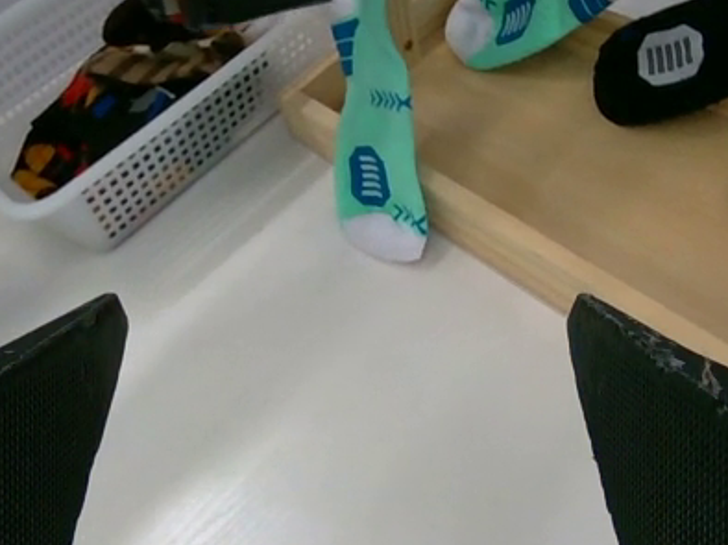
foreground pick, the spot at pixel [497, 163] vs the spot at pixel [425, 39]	spot at pixel [497, 163]
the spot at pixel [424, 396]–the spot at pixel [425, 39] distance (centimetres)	34.9
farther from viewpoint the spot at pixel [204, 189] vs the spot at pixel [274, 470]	spot at pixel [204, 189]
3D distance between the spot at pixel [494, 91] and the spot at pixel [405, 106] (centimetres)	17.6
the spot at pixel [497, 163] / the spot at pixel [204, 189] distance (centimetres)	24.9
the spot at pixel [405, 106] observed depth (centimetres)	47.0
